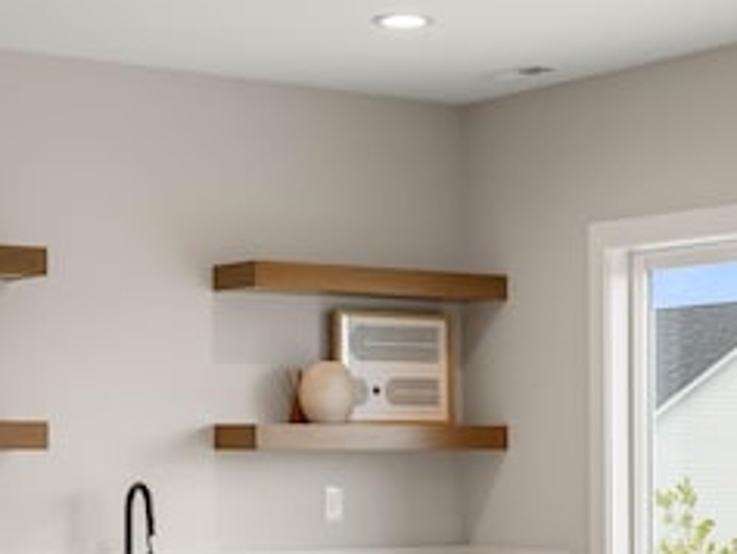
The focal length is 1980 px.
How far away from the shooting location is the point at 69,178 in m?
6.30

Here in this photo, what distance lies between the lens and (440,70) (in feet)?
21.2

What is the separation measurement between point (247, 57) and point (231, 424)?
1192 mm

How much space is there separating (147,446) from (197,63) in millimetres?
1233

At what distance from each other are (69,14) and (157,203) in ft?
3.14

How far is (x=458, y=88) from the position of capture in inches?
268

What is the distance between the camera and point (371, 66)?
21.1 feet

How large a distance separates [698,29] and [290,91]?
1.55 metres

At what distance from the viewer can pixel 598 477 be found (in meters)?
6.42

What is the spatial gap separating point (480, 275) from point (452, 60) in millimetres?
924

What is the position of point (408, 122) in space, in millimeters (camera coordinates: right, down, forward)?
(144, -541, 7053)

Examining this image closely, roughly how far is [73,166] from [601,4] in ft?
5.90

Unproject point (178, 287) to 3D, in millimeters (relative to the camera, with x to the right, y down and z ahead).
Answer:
(-617, 37, 6490)

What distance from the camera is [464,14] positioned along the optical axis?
565cm

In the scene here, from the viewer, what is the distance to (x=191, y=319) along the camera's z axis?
6.50 metres

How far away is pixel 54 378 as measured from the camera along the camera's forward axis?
6196mm

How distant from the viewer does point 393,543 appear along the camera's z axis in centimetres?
687

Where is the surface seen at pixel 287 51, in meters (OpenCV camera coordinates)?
(-0.25, -0.69, 6.19)
